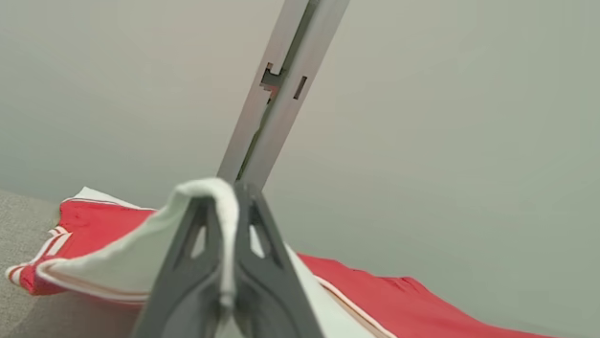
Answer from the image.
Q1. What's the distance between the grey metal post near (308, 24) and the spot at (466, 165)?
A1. 14.1 in.

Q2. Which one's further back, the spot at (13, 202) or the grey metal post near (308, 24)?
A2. The grey metal post near (308, 24).

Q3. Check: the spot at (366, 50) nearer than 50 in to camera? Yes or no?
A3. Yes.

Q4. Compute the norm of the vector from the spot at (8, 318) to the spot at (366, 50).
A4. 22.5 in.

